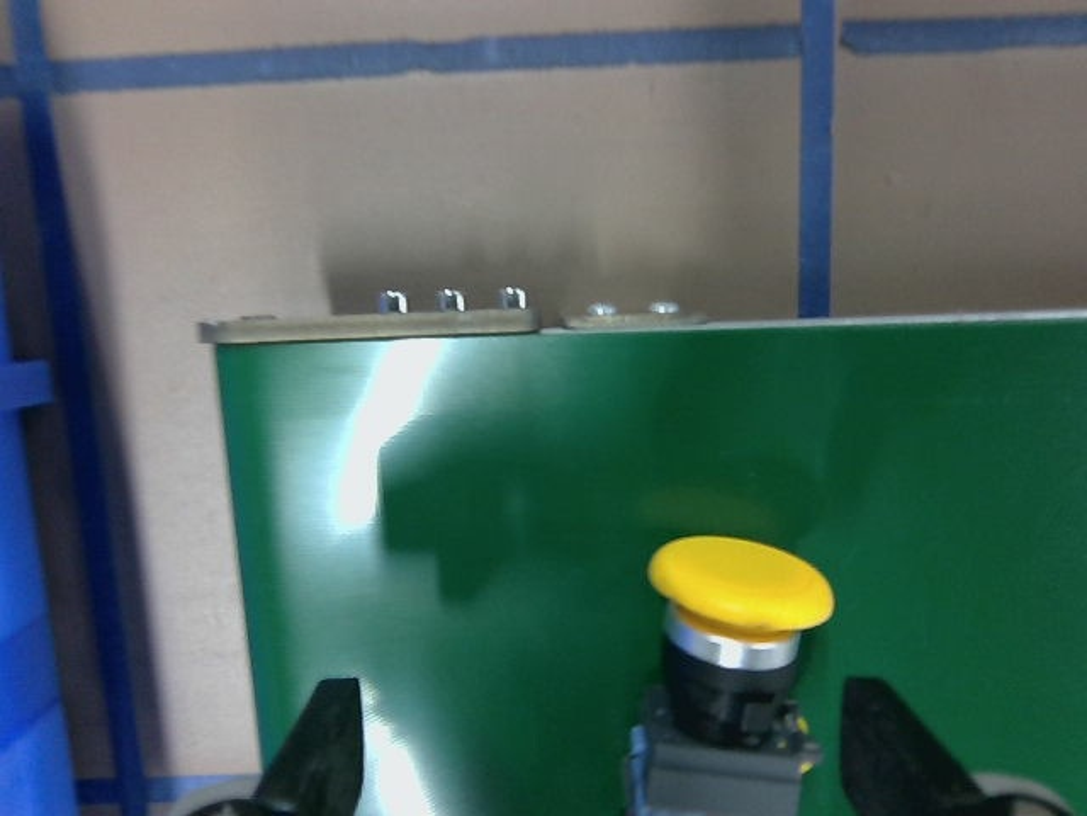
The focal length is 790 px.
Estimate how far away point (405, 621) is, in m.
0.197
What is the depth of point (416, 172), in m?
0.245
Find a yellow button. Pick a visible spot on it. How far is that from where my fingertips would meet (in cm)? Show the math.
Where the fingertips would meet: at (609, 693), depth ≈ 16.0 cm
Yellow button: at (744, 587), depth ≈ 18.4 cm
Forward = object depth − fingertip depth = 18.4 − 16.0 = 2.4 cm
Right of the fingertips ≈ 3.3 cm
Down from the fingertips ≈ -1.6 cm
Straight-line distance = √(forward² + right² + down²) = √(2.4² + 3.3² + (-1.6)²) = 4.4 cm
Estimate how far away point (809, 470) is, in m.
0.190
